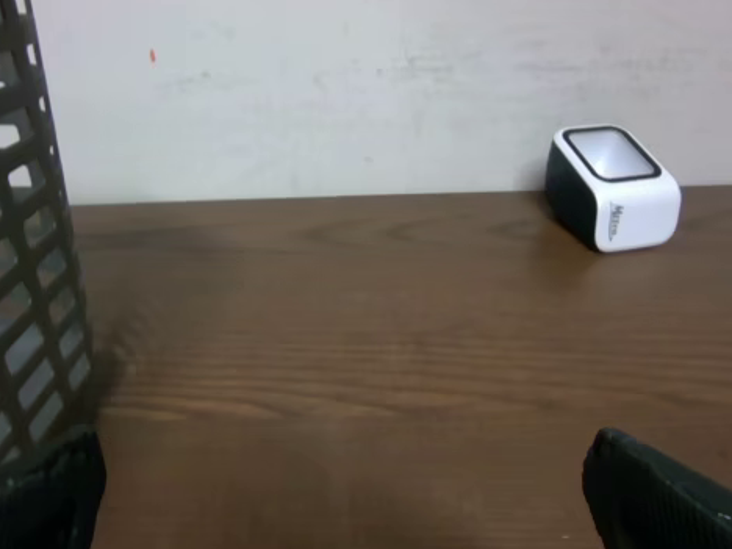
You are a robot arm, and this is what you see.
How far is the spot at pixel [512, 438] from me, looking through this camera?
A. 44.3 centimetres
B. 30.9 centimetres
B. 30.9 centimetres
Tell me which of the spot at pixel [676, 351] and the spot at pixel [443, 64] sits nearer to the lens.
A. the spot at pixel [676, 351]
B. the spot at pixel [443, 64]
A. the spot at pixel [676, 351]
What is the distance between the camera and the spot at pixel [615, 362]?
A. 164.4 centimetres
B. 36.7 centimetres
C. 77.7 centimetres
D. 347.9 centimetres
B. 36.7 centimetres
